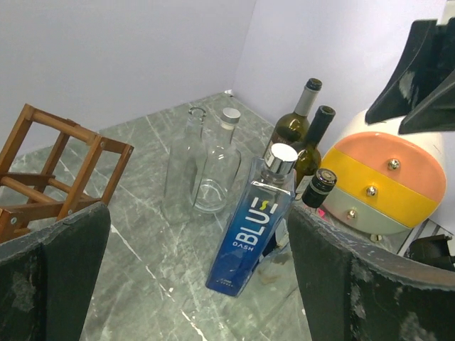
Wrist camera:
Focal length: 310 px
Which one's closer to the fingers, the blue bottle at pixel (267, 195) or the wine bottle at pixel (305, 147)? blue bottle
